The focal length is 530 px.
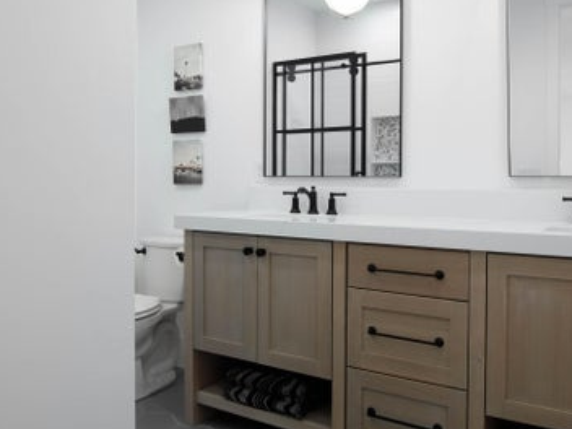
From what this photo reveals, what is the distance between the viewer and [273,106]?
2833 mm

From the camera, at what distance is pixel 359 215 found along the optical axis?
2.54m

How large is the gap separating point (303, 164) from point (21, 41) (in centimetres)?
186

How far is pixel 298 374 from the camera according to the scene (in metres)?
2.47

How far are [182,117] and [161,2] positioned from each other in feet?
2.52

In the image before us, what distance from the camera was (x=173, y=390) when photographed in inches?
115

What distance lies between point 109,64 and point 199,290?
4.69ft

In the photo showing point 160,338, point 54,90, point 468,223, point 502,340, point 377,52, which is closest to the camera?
point 54,90

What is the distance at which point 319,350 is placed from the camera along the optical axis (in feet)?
6.88

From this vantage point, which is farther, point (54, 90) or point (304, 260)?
point (304, 260)

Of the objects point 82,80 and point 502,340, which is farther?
point 502,340

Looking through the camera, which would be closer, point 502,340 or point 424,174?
point 502,340

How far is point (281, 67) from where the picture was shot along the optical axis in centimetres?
279

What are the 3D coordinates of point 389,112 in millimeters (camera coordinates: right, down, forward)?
(492, -488, 2493)

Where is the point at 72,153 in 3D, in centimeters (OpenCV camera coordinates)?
(-44, -13, 110)

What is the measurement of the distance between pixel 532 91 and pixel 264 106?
1340mm

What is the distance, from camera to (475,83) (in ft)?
7.48

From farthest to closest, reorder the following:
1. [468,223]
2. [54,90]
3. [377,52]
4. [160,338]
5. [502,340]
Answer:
1. [160,338]
2. [377,52]
3. [468,223]
4. [502,340]
5. [54,90]

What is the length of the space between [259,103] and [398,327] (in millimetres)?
1498

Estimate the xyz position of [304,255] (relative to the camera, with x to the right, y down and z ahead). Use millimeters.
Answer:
(75, 157, 2112)

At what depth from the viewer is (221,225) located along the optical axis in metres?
2.31

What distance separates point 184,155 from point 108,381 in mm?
2098

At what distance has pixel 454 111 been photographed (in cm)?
234
